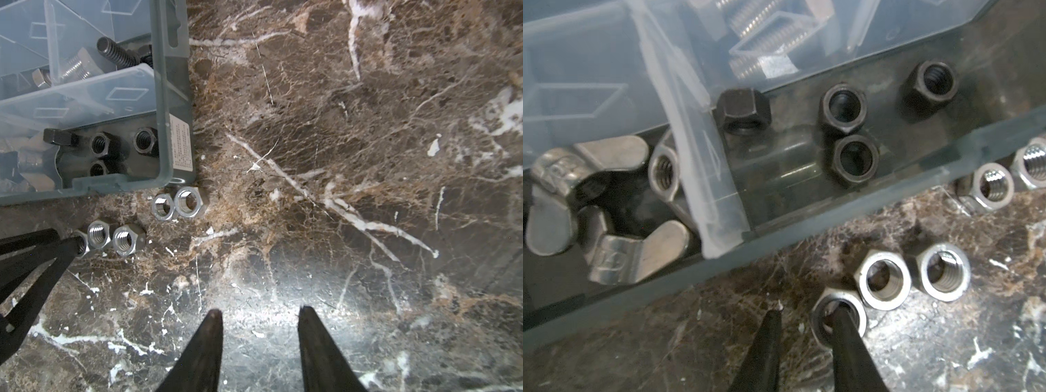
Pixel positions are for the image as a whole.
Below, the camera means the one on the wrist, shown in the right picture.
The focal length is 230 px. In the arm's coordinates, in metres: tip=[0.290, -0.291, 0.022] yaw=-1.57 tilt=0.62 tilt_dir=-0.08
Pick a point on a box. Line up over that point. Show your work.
Box: pixel (649, 289)
Spot straight below the gripper: (802, 313)
Error right in the picture ≈ -0.042 m
Error up in the picture ≈ 0.023 m
Picture right, in the arm's axes = (cos(yaw), sin(yaw)) = (cos(-1.57), sin(-1.57)) = (0.001, -1.000)
Picture up, in the arm's axes = (-sin(yaw), cos(yaw)) = (1.000, 0.001)
Move = error right * picture right + error up * picture up = -0.042 * (0.001, -1.000) + 0.023 * (1.000, 0.001) = (0.023, 0.042) m
Target = tip + move = (0.290, -0.291) + (0.023, 0.042) = (0.313, -0.249) m
Length of the move = sqrt(0.023^2 + 0.042^2) = 0.048 m
Lined up before moving (within 0.02 m)? 0.048 >= 0.02, so no
